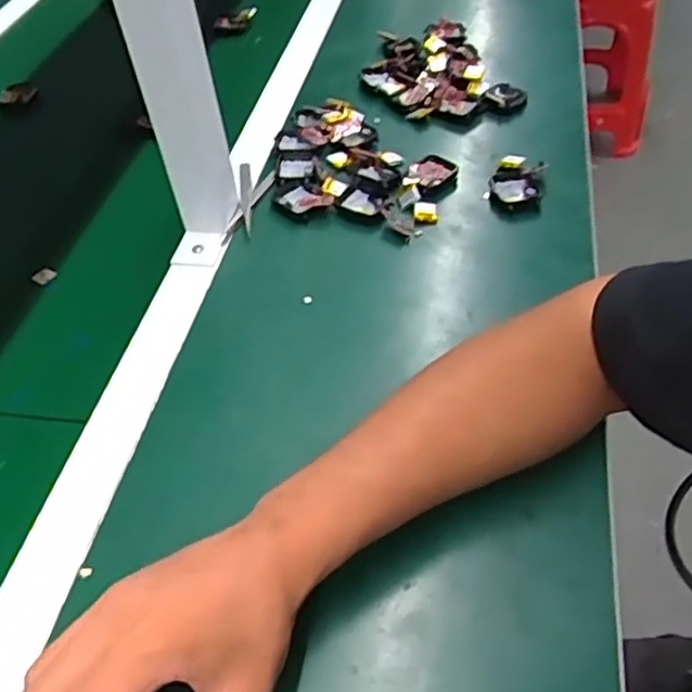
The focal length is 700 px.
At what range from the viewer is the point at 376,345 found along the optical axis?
19.70 inches

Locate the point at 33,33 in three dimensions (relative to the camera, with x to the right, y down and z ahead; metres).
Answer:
(-0.313, -0.313, 0.696)

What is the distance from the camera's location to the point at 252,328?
51.0 centimetres

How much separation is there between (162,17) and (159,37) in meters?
0.013

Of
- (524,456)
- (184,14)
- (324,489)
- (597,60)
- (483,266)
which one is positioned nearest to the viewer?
(324,489)

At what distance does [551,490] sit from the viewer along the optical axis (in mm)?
403

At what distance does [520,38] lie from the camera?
30.14 inches

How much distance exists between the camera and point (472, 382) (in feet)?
1.242

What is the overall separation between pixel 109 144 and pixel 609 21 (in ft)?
3.672

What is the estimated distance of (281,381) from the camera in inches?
19.29

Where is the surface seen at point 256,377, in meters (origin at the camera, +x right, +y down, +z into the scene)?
(-0.063, 0.023, 0.490)

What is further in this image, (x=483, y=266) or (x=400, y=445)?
(x=483, y=266)

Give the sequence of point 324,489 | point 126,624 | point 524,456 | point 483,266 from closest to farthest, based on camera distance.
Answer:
point 126,624, point 324,489, point 524,456, point 483,266

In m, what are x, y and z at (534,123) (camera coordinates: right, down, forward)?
(0.180, -0.213, 0.664)

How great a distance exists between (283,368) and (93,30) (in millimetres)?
435

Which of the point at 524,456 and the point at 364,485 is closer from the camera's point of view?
the point at 364,485

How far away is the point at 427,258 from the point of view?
1.803ft

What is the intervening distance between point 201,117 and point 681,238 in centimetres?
109.5

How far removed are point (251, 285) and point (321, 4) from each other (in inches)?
31.19

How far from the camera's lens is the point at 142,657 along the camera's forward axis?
273 millimetres

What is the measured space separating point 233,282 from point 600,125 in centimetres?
132.1

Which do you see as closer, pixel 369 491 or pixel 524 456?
pixel 369 491

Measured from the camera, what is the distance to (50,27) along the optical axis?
68.9cm
